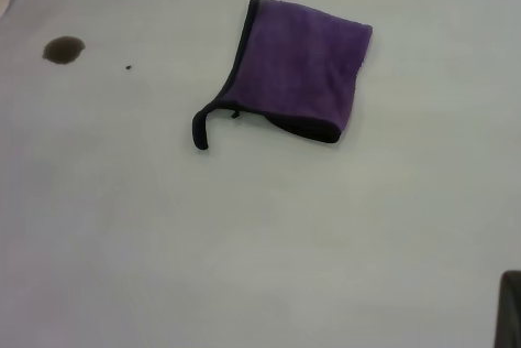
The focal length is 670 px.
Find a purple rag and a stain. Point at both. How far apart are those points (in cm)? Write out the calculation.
Purple rag: at (299, 60), depth ≈ 57.4 cm
Stain: at (62, 51), depth ≈ 57.9 cm
Offset across the image ≈ 20.4 cm
Depth offset = 57.9 - 57.4 = 0.5 cm
Straight-line distance = sqrt(offset across the image^2 + depth offset^2) = sqrt(20.4^2 + 0.5^2) = 20.4 cm
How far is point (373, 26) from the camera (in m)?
0.606
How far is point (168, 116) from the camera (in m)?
0.549
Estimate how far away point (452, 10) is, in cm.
62.0
